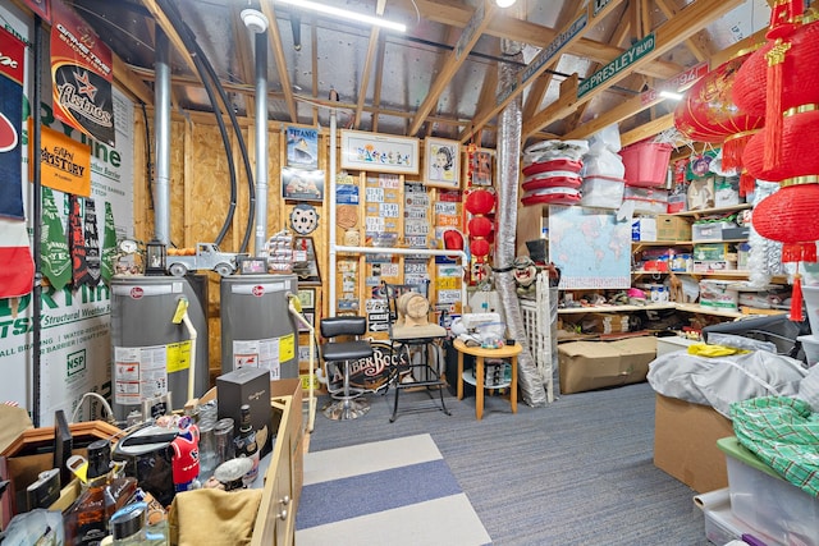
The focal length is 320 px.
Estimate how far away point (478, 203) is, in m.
3.164
